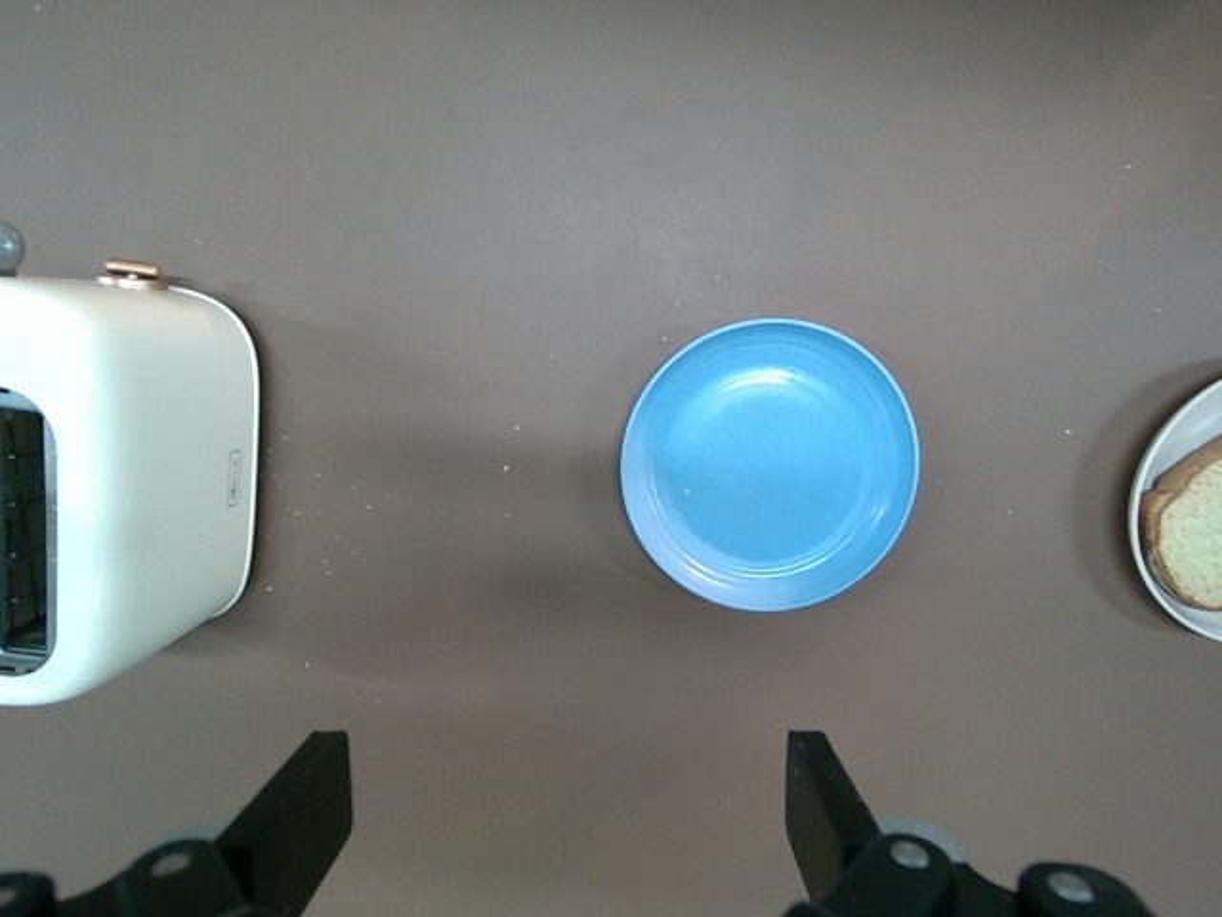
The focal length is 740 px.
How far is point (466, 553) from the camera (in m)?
0.53
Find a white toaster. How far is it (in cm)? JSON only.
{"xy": [128, 371], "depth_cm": 37.5}
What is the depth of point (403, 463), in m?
0.52
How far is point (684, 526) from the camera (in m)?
0.52
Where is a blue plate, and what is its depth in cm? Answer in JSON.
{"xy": [770, 463], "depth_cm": 51.0}
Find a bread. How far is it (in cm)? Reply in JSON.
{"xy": [1180, 507], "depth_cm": 49.0}
